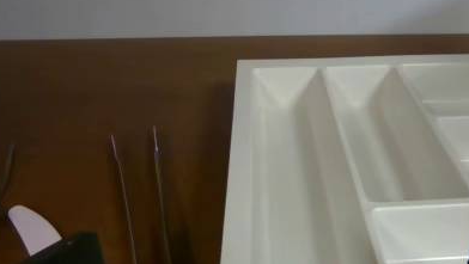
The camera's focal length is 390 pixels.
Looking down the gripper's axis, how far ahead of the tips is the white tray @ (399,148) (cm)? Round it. Something like 25 cm.
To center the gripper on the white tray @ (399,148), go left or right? Confirmed: right.
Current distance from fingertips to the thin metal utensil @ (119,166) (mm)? I estimate 307 mm.
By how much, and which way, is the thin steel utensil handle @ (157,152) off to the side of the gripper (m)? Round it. Probably 0.13 m left.
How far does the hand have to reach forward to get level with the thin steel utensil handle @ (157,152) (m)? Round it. 0.25 m from the fingertips.
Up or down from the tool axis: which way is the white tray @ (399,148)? Move down.
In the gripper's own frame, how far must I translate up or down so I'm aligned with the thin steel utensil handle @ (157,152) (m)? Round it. The gripper should go 0.13 m down.
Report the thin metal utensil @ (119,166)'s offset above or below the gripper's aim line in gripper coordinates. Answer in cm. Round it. Move the gripper 13 cm down.
